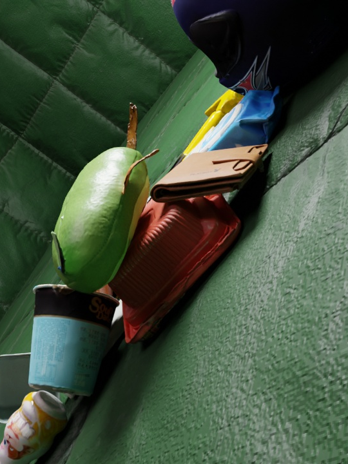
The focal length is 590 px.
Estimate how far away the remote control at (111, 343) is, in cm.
78.8
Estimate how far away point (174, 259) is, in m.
0.651
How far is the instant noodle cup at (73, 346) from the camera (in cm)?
72.6
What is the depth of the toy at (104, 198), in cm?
67.4
